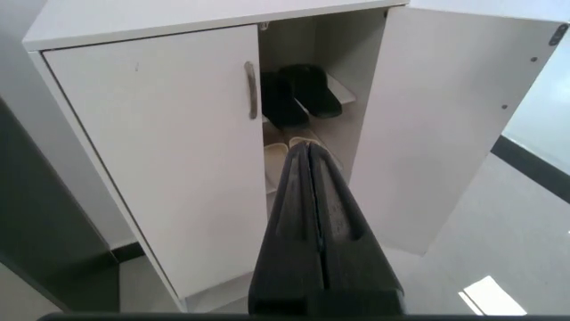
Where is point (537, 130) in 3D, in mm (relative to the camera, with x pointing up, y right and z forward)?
(163, 1201, 1347)

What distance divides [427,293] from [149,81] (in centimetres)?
93.9

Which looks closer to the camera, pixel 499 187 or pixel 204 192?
pixel 204 192

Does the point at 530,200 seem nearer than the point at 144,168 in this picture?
No

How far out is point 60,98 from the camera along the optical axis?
1.150ft

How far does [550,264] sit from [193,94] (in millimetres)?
1251

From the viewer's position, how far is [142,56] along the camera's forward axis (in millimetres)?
362

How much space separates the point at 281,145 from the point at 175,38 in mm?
436

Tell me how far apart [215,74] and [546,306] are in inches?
45.98

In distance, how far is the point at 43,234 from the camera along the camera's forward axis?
0.56 m

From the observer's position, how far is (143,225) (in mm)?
528

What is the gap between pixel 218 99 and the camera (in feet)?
1.45

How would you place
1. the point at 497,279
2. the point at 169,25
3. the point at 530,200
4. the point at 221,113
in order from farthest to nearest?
the point at 530,200 > the point at 497,279 > the point at 221,113 > the point at 169,25

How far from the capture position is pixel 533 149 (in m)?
1.38

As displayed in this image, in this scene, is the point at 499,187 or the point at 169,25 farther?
the point at 499,187

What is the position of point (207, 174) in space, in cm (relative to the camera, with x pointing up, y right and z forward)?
(-1.7, -13.6, 51.8)

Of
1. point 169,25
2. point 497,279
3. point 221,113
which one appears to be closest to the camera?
point 169,25

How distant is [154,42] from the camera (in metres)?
0.36

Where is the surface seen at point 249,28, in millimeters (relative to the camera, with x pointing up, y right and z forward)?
(190, -48, 398)

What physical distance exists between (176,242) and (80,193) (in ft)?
1.13

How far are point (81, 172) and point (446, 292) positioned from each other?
3.556ft

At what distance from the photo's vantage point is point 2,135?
525 millimetres

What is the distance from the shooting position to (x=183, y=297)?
726mm
